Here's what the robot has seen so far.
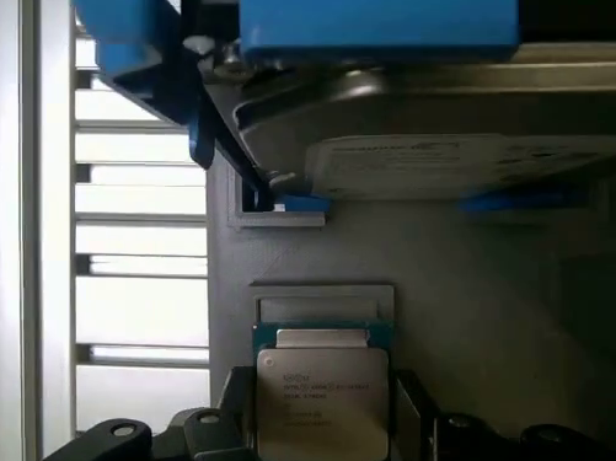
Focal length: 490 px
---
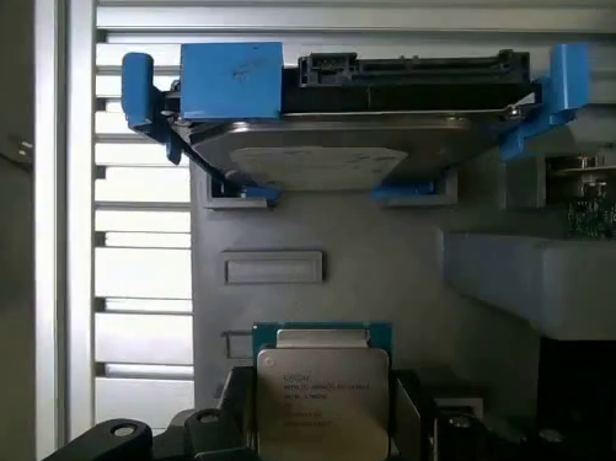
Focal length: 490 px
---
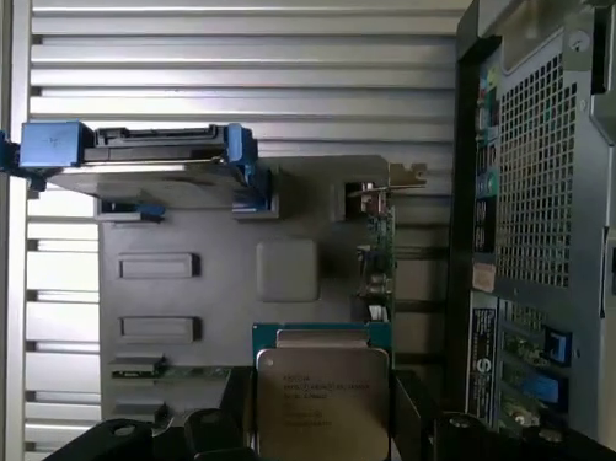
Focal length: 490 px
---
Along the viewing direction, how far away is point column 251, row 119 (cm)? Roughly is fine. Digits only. 37
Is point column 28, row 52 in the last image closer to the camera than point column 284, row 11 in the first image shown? no
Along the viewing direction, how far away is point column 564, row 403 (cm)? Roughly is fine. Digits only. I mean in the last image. 22
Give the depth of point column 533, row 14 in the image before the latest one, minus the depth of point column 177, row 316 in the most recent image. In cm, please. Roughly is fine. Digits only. -6
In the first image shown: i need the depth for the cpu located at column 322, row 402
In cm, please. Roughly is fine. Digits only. 15
